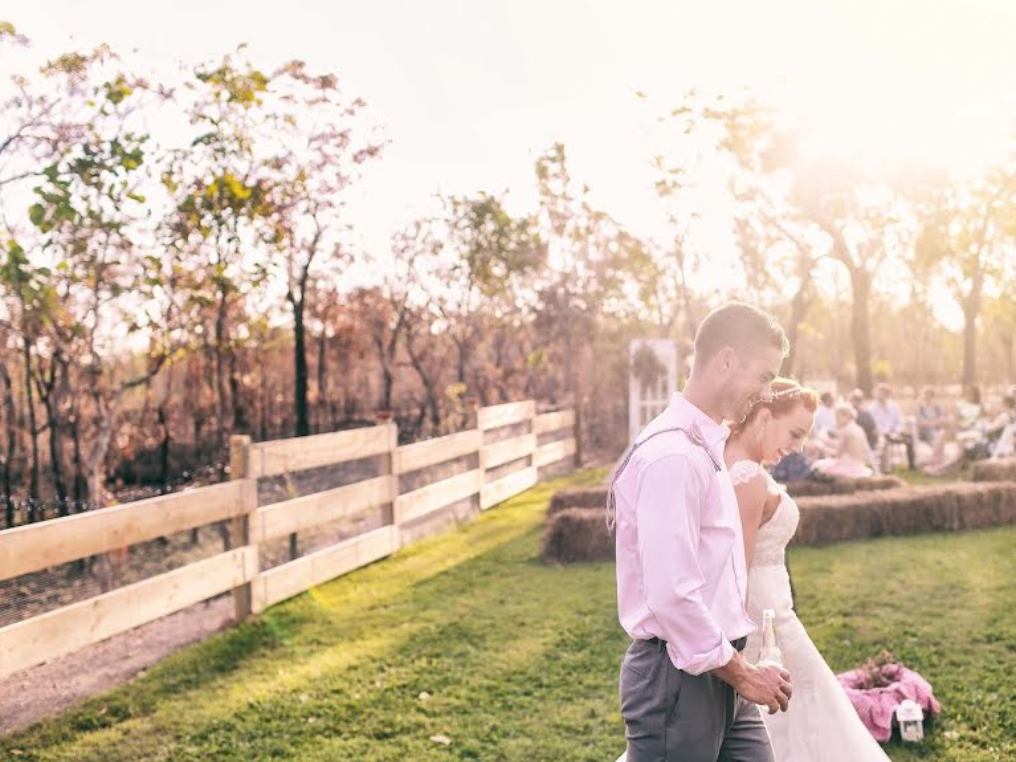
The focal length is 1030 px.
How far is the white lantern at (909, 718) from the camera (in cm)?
498.8
